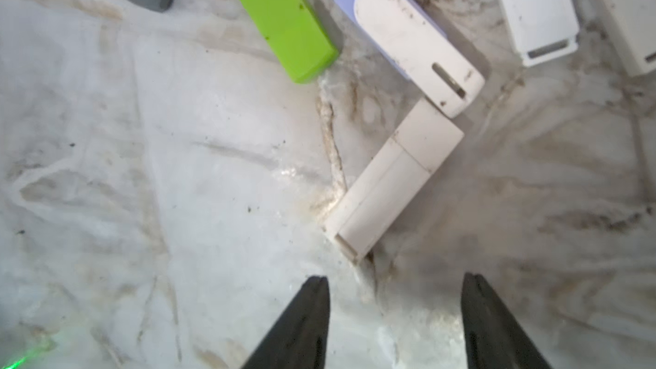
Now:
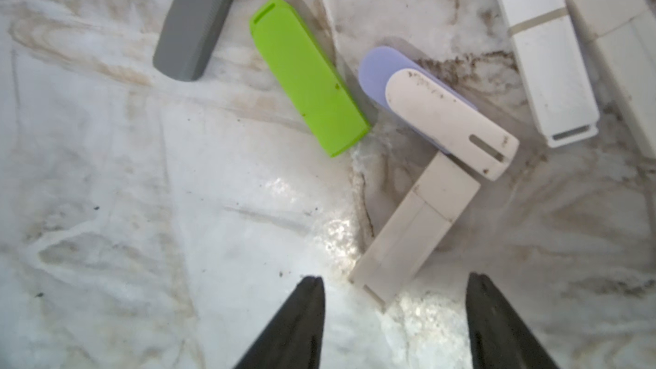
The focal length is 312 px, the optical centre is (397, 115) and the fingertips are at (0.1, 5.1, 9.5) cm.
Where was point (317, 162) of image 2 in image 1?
[284, 92]
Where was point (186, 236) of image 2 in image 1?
[157, 172]
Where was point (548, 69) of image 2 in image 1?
out of view
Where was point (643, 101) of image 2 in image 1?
[627, 10]
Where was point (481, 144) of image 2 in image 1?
[443, 74]
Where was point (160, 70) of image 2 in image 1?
out of view
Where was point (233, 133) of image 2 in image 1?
[201, 65]
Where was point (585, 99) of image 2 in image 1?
[564, 10]
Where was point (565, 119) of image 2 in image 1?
[541, 32]
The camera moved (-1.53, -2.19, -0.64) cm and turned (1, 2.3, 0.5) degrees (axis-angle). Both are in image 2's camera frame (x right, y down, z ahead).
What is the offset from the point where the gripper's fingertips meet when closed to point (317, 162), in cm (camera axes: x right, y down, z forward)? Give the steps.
In image 1: (284, 92)
Lens distortion: small, but non-square pixels can throw off triangulation
Depth by eye ≈ 11.9 cm
Right of the camera = (x − centre x) × depth / focal length = (317 − 397) × 11.9 / 312 = -3.1 cm
Down from the camera = (y − centre y) × depth / focal length = (162 − 115) × 11.9 / 312 = 1.8 cm
Offset = (right, down, depth) − fingertips = (-3.1, 1.8, 11.9) − (0.1, 5.1, 9.5) = (-3.2, -3.3, 2.4) cm
Between the fingers? no
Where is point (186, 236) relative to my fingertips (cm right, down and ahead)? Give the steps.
In image 1: (157, 172)
Lens distortion: small
Without the rotation = (157, 172) rotated by (-1, -2.3, -0.5) degrees = (136, 182)
Disparity in y = 182 − 236 = -54 px
Pixels from centre = 182 − 115 = 67 px
Depth = (focal length × move down − pixels from centre × move ahead) / disparity = (312 × (-2.19) − 67 × (-0.64)) / (-54) = (-683.28 − (-42.88)) / (-54) = -640.4 / (-54) = 11.9 cm
Right of the camera ≈ -8.1 cm
Down from the camera ≈ 4.3 cm
Offset = (right, down, depth) − fingertips = (-8.1, 4.3, 11.9) − (0.1, 5.1, 9.5) = (-8.2, -0.8, 2.4) cm
Between the fingers? no
